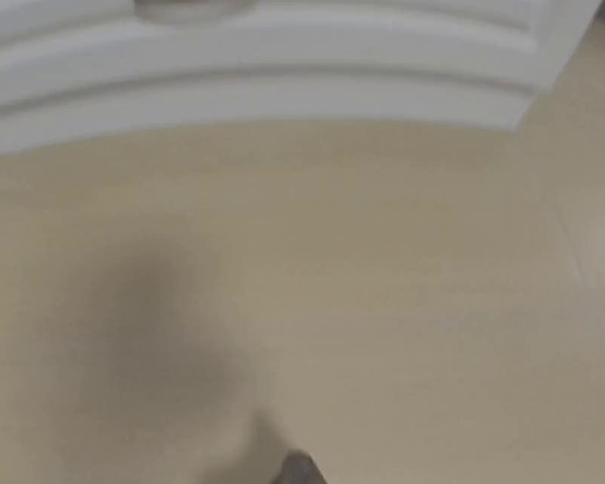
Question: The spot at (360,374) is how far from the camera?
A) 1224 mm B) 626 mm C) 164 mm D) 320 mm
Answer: D)

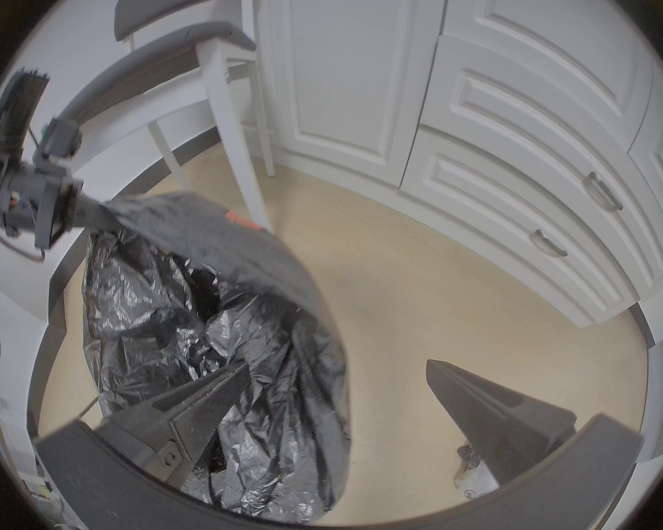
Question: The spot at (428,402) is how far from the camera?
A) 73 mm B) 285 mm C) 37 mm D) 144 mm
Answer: B)

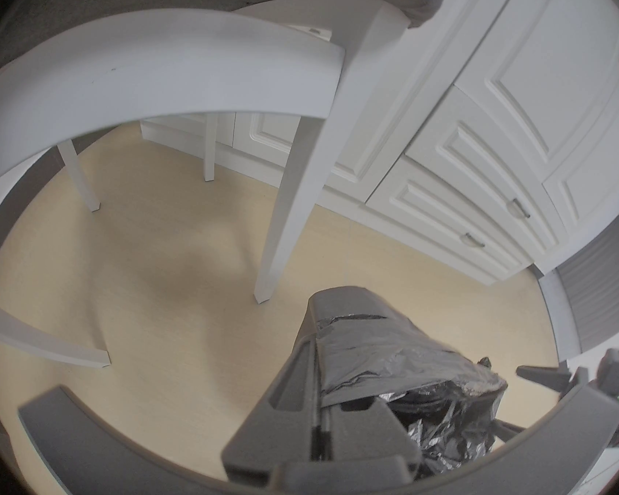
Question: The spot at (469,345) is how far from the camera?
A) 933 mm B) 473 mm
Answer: B)

